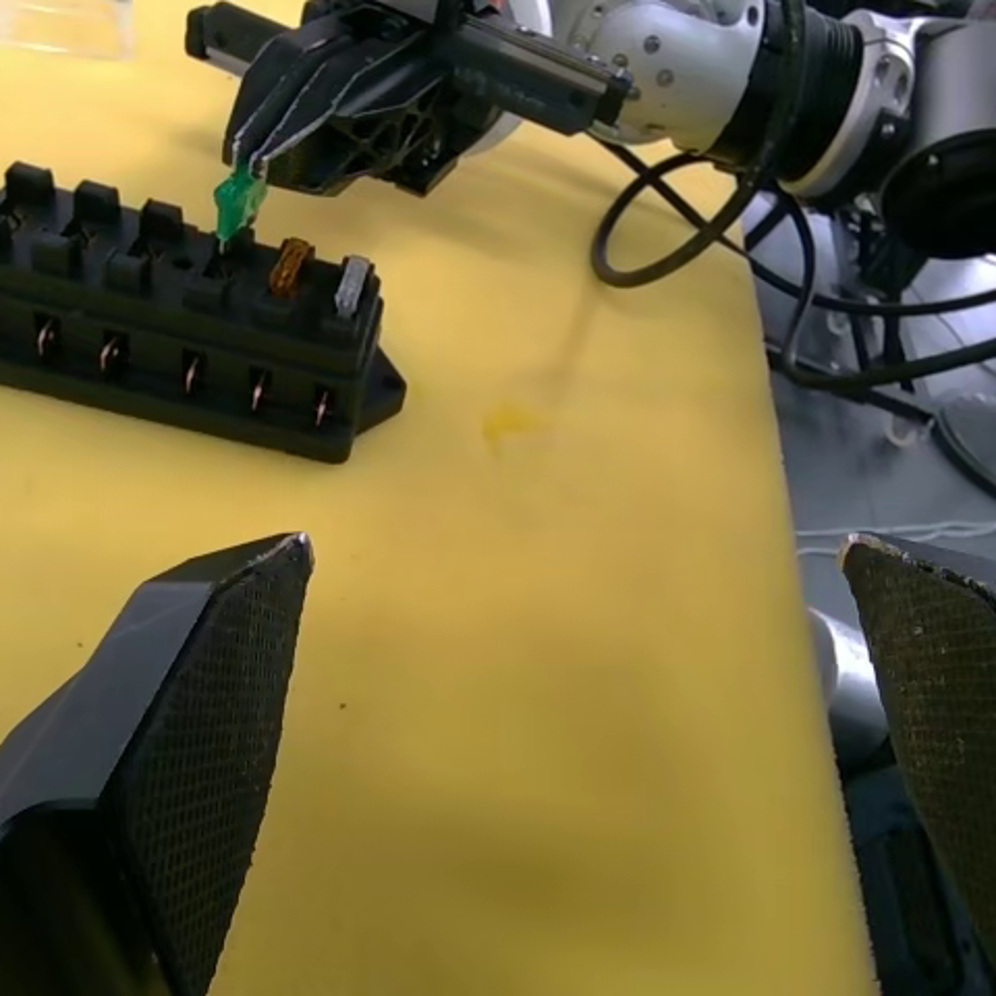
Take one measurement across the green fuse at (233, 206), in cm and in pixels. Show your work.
Physical size ≈ 1.5 cm
Opposite edges: (216, 227), (259, 177)
Apparent size = √((259 - 216)² + (227 - 177)²) = 66 px
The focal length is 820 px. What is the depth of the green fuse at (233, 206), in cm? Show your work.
Distance from the camera = focal length · physical size / apparent size = 820 · 1.5 / 66 = 18.6 cm
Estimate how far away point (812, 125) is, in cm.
29.7
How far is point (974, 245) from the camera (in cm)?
30.5
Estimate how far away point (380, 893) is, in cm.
13.9
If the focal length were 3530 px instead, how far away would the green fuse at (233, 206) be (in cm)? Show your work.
Distance from the camera = focal length · physical size / apparent size = 3530 · 1.5 / 66 = 80.2 cm
